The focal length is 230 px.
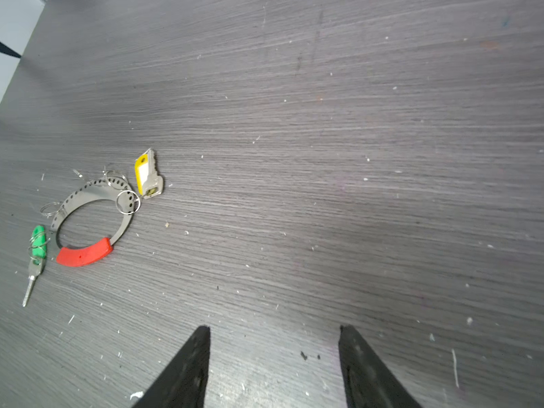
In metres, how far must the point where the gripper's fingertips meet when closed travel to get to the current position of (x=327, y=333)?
0.070

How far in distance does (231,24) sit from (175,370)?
30.8cm

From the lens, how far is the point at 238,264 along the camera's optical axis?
7.20 inches

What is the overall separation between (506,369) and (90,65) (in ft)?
1.787

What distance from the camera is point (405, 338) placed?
5.21 inches

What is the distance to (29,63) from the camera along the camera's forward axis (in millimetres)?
445

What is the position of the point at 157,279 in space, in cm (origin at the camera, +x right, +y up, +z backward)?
(-10.4, -6.4, -20.8)

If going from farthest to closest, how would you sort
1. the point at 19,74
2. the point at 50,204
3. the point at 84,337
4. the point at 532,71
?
the point at 19,74 > the point at 50,204 > the point at 84,337 > the point at 532,71

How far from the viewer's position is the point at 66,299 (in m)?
0.243

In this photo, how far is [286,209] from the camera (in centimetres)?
18.1

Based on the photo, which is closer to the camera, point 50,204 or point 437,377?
point 437,377

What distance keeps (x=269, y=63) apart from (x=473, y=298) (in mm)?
237

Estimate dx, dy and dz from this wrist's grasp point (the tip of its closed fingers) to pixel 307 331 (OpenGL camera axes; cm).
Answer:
(2.4, -2.9, -5.8)

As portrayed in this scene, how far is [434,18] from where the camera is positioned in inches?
7.01

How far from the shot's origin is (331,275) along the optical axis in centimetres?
15.6

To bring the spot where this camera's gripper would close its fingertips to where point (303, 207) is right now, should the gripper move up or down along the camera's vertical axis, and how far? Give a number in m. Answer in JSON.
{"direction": "up", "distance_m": 0.048}

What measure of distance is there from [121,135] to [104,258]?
139 millimetres

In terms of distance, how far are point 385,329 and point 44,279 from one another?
35.6 cm

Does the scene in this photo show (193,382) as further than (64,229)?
No

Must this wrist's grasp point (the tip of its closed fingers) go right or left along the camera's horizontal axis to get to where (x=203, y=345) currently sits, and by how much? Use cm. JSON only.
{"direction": "left", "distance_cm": 2.6}

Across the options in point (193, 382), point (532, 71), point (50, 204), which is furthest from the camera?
point (50, 204)

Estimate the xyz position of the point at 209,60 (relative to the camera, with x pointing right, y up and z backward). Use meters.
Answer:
(-0.070, 0.152, -0.261)

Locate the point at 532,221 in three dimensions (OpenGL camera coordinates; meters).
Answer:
(0.146, -0.009, -0.126)

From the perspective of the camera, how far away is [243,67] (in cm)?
23.8

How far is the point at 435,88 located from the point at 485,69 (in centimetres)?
3.1

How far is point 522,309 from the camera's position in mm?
118
